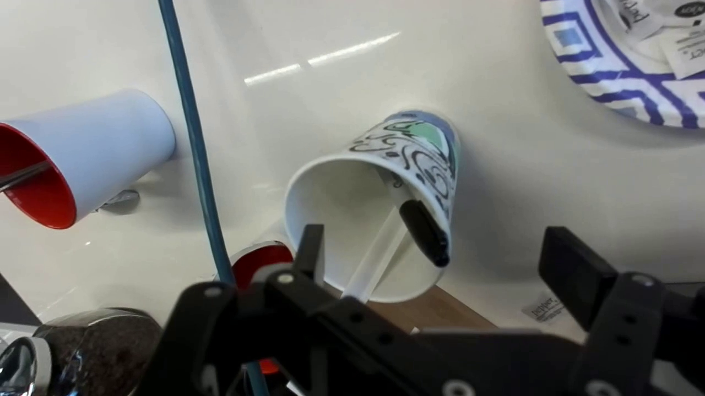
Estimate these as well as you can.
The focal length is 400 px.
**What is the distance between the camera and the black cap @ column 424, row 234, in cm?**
18.1

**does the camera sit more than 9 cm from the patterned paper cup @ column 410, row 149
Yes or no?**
Yes

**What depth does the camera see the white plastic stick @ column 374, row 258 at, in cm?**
21.4

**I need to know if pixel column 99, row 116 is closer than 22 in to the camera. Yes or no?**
Yes

